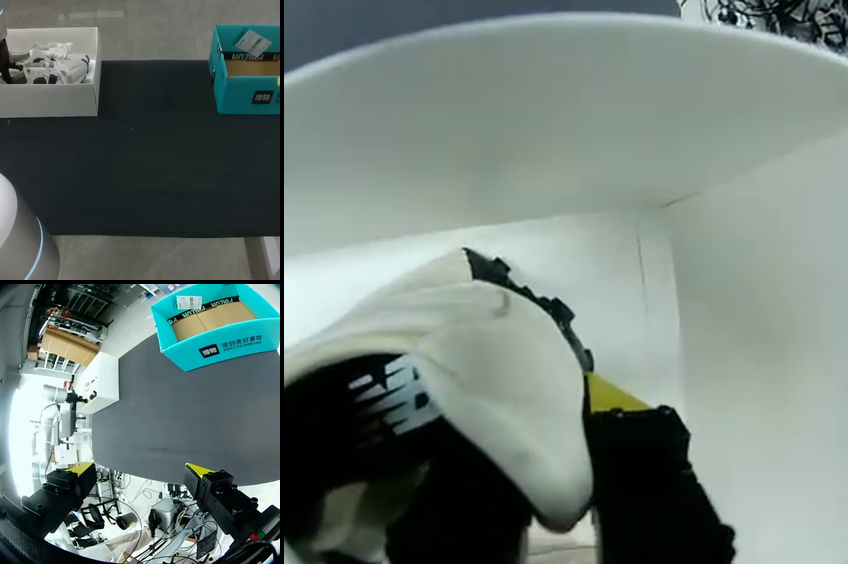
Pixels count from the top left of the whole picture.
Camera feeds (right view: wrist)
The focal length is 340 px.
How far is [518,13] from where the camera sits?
0.16 m

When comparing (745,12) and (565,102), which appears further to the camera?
(745,12)

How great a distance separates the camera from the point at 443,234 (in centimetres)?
16.2

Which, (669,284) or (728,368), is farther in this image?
(669,284)

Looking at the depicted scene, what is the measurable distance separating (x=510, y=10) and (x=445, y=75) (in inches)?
7.06

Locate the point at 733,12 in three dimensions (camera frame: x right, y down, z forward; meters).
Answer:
(0.687, -1.058, 0.919)

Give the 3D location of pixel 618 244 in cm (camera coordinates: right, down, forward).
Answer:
(2.6, -1.9, 16.8)

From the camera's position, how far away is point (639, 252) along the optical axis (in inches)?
6.63

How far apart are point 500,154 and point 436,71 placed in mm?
37

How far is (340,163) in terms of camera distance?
66 millimetres

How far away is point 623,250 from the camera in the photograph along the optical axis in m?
0.17

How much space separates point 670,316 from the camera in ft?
0.56

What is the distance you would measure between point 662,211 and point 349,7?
0.27m

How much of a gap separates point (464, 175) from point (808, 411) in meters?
0.13

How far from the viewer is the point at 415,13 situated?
0.514ft

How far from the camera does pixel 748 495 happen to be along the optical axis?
0.11m

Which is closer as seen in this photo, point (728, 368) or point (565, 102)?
point (565, 102)
